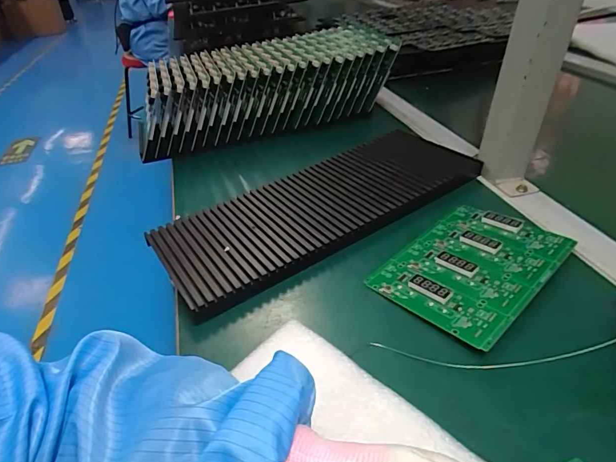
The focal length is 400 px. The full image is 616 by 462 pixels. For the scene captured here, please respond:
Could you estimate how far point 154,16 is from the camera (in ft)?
5.94

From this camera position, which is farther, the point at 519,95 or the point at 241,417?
the point at 519,95

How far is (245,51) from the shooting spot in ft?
2.22

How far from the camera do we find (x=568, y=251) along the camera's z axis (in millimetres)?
428

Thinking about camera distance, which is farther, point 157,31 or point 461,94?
point 157,31

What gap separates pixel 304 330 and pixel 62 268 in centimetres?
146.7

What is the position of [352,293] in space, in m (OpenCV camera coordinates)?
(0.041, 0.060, 0.401)

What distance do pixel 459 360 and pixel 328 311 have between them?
0.372 feet

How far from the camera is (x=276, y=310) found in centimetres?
38.7

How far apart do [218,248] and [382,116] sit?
0.43m

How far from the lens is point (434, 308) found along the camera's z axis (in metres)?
0.37

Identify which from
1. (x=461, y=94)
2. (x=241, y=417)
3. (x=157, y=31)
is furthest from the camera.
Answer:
(x=157, y=31)

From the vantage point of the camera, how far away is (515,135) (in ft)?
1.66

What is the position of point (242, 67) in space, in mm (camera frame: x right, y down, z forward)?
(-104, -254, 594)

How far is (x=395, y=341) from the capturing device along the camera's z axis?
0.35 metres

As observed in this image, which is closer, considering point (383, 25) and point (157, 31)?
point (383, 25)

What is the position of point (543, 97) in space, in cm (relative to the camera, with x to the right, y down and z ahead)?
(25.6, -15.0, 47.3)

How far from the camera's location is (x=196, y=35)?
1.21 metres

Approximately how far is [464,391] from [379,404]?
68 millimetres

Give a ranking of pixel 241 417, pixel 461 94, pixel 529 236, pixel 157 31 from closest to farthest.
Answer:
pixel 241 417
pixel 529 236
pixel 461 94
pixel 157 31

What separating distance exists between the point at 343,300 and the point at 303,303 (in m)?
0.04

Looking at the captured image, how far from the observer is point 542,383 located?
321 millimetres

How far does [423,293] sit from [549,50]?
288 mm
